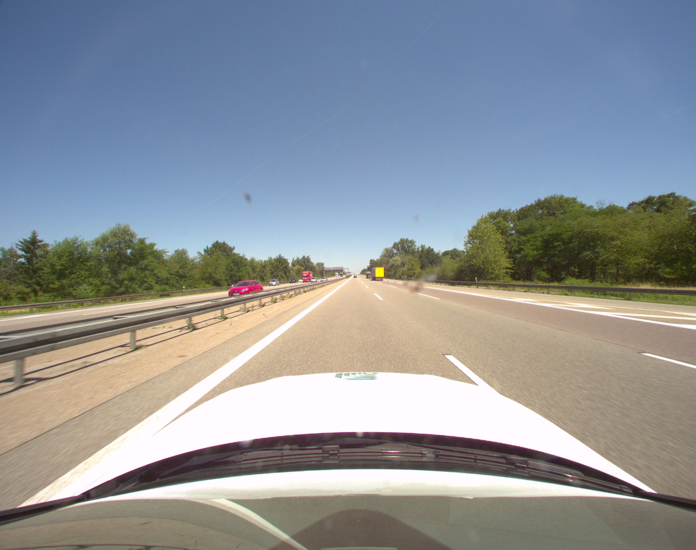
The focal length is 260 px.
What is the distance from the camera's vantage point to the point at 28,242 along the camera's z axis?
49.6 meters

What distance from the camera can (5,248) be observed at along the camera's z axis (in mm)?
51433

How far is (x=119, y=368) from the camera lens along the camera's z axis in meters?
4.59

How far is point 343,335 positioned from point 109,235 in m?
40.3

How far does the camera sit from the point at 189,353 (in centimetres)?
540

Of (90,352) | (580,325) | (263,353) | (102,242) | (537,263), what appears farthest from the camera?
(537,263)

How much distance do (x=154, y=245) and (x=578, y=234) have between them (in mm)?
62715

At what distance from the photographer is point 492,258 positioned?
3606 centimetres

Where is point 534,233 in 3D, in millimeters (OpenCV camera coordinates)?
(32748, -7064, 47013)

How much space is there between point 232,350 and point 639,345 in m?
8.49

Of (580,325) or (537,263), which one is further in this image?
(537,263)

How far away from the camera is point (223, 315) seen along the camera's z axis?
1109cm

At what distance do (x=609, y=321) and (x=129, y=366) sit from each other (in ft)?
42.0

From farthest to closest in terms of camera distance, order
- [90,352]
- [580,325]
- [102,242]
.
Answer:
[102,242] > [580,325] > [90,352]

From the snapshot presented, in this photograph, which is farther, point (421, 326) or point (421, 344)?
point (421, 326)

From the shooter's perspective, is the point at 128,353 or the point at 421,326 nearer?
the point at 128,353

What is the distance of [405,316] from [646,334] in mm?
6288

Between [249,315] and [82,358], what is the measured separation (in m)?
5.59

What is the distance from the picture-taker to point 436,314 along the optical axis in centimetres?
1017

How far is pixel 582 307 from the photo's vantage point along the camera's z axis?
11.8m

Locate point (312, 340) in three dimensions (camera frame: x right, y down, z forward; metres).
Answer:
(-0.97, 1.59, 6.26)

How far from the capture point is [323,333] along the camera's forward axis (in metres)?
7.02

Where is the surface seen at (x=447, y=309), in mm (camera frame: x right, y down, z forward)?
(4253, 1583, 11681)
